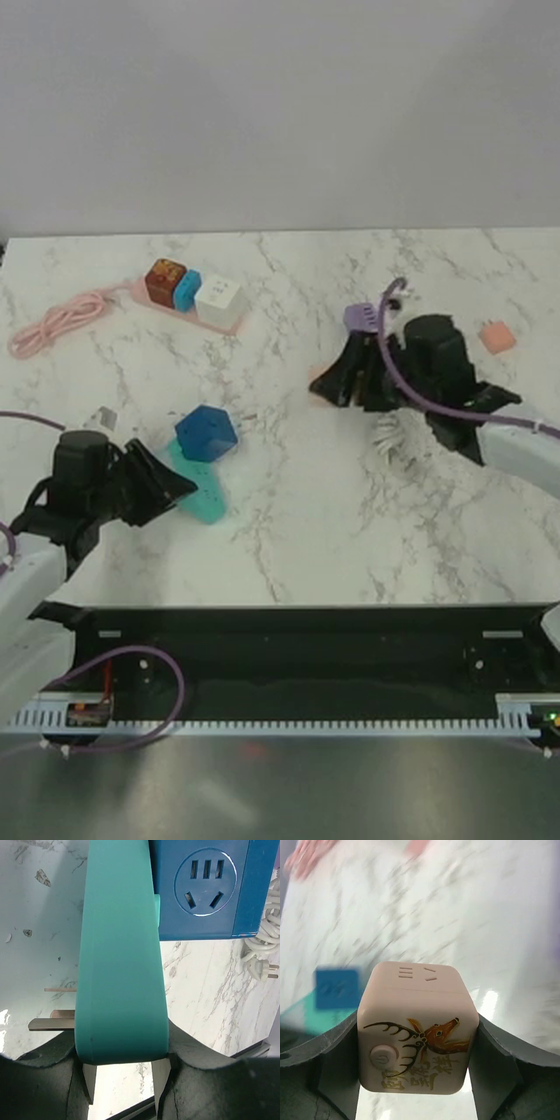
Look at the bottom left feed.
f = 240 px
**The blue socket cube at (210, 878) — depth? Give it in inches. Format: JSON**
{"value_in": 4.6}

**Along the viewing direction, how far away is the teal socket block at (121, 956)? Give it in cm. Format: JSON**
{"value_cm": 8.5}

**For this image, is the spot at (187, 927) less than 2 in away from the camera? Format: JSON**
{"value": false}

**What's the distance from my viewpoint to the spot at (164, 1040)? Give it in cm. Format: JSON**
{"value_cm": 7.6}

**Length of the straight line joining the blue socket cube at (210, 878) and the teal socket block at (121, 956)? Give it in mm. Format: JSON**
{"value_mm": 66}

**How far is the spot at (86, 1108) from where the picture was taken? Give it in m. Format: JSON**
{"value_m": 0.095}

